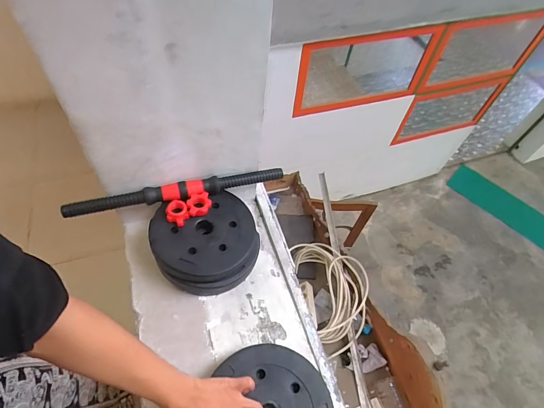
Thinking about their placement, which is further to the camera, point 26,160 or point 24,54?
point 26,160

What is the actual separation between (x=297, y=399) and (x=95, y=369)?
29.0 cm

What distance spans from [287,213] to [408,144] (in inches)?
62.62

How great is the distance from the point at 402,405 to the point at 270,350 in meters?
0.773

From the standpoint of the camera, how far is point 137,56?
39.7 centimetres

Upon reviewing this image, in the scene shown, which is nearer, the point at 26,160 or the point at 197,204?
the point at 197,204

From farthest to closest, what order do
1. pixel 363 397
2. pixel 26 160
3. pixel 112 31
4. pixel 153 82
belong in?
1. pixel 26 160
2. pixel 363 397
3. pixel 153 82
4. pixel 112 31

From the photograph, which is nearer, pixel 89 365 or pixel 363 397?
pixel 89 365

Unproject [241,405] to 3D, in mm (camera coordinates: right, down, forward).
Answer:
(-40, 262, 434)

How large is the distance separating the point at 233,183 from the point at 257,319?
0.247 meters

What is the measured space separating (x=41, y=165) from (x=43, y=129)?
0.181 meters

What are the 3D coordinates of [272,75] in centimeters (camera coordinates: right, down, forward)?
(0.3, -40.5, 105.5)

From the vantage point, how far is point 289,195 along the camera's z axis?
1.579 metres

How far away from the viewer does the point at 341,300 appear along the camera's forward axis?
117.9 cm

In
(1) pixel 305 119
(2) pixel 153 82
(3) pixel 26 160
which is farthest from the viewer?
(1) pixel 305 119

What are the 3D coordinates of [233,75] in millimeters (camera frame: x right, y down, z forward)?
(-54, -176, 460)

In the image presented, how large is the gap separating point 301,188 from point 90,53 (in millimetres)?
1202

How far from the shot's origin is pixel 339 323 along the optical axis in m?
1.114

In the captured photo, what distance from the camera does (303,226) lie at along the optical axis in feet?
4.768

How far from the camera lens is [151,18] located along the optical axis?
0.361m

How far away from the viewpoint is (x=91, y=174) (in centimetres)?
159.6

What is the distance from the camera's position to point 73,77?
1.336 feet

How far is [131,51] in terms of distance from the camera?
39.1cm
